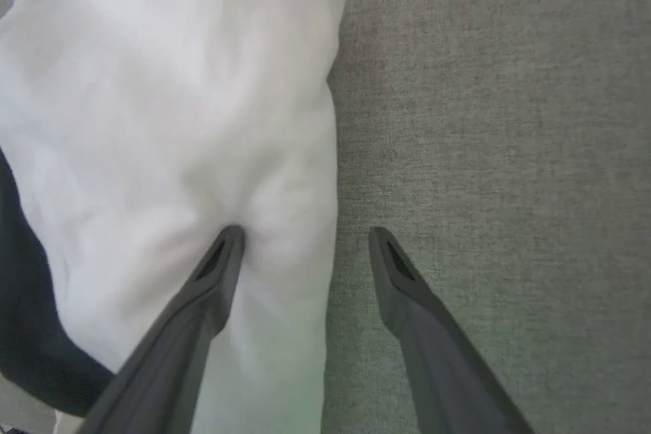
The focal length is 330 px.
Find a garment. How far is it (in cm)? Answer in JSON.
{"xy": [165, 54], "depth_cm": 11.1}
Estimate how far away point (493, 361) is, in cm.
11.8
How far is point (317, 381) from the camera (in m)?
0.12
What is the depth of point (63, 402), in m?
0.14
